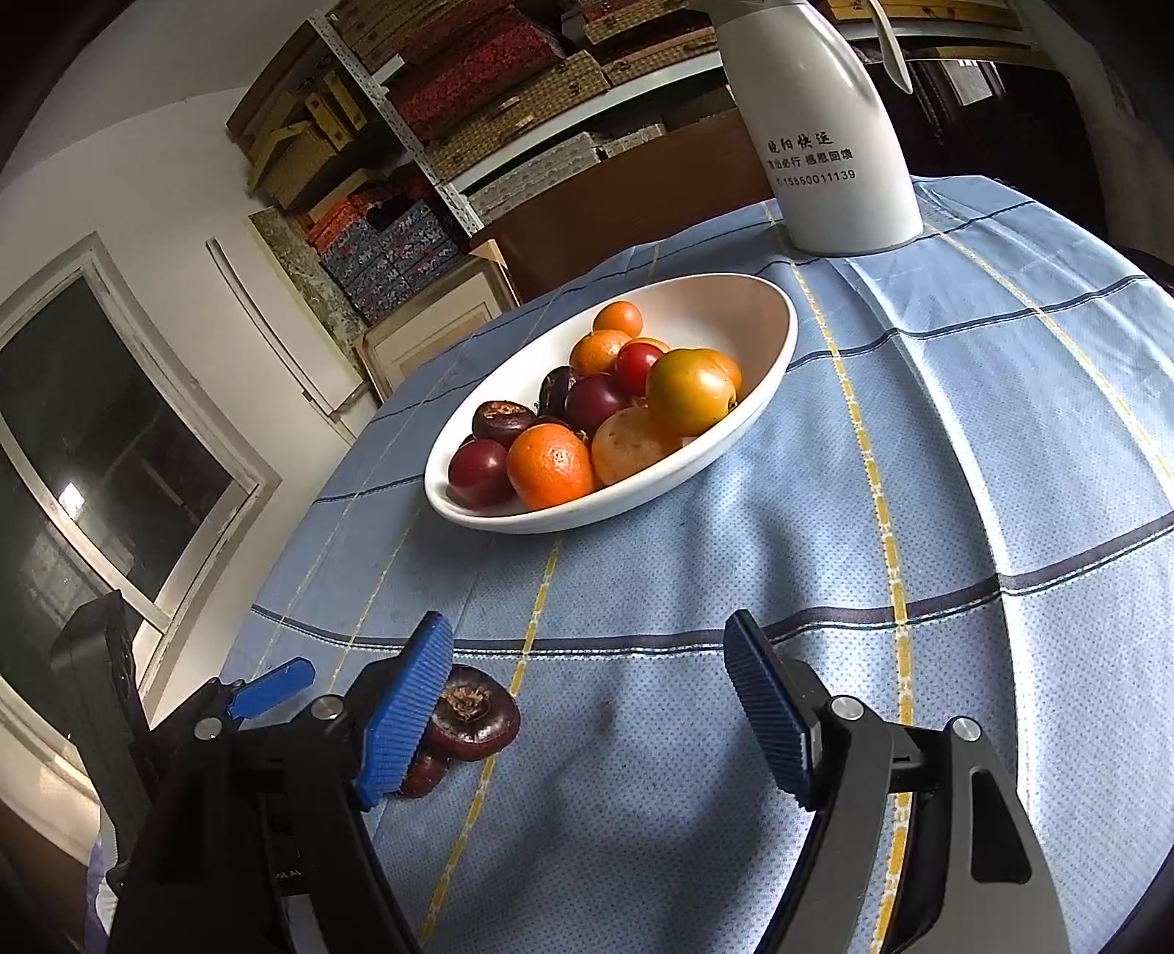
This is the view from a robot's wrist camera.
Side to side, the width of the yellowish fruit located at <690, 392> is about 3.5cm.
The dark fruit located at <478, 481> has a depth from the camera of 24.6cm.
The white bowl appears at a camera distance of 27.1cm.
